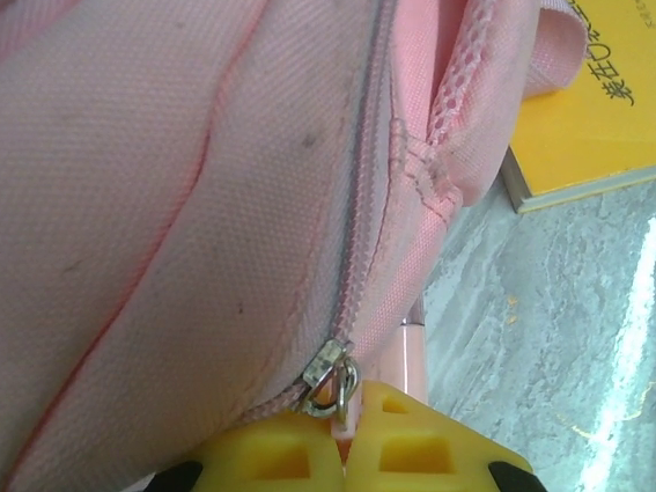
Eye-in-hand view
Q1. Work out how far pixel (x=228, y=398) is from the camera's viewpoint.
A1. 6.2 centimeters

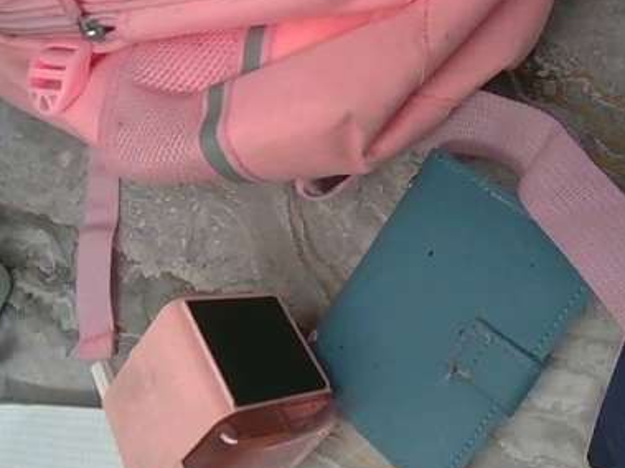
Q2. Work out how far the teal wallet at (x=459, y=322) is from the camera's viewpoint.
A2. 22.0 centimeters

